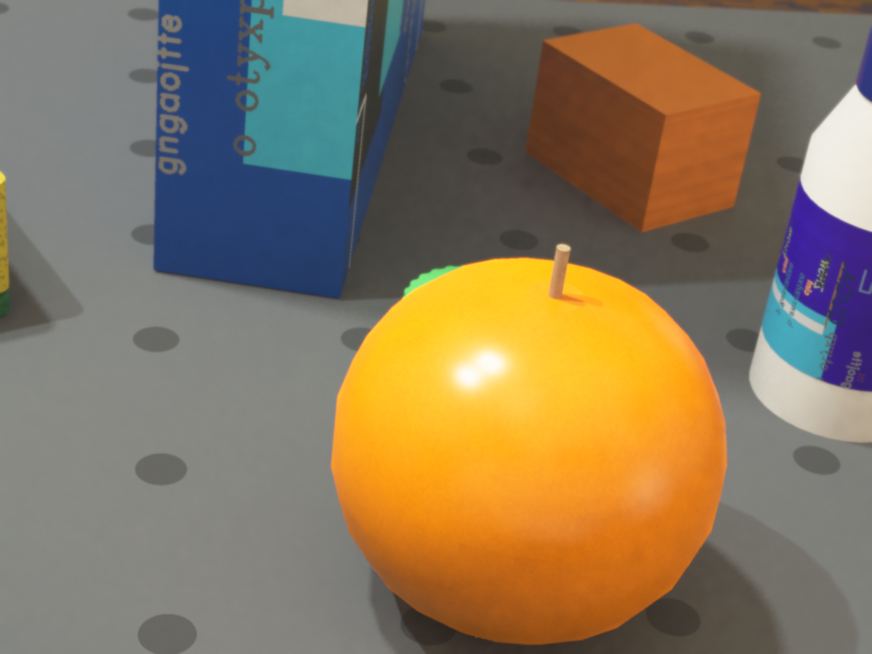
* **camera range to the block @ (640, 125):** 458 mm.
* **camera range to the point at (17, 226):** 432 mm.
* **camera range to the point at (516, 253):** 449 mm.
* **camera range to the point at (389, 32):** 445 mm.
* **camera range to the point at (458, 493):** 279 mm.
* **camera range to the point at (94, 168):** 464 mm.
